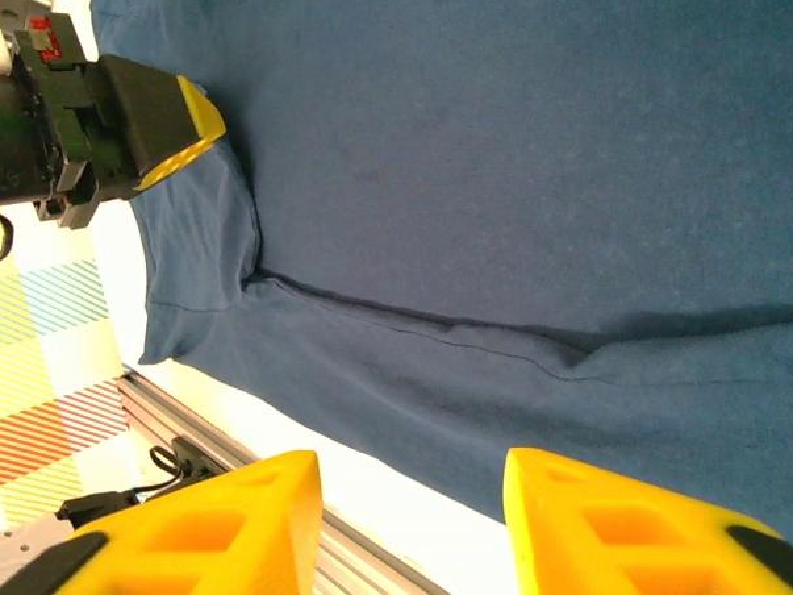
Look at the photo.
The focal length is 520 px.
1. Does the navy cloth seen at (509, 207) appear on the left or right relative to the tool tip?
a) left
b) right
b)
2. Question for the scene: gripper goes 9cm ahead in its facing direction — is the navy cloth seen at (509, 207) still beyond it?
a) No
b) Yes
b)
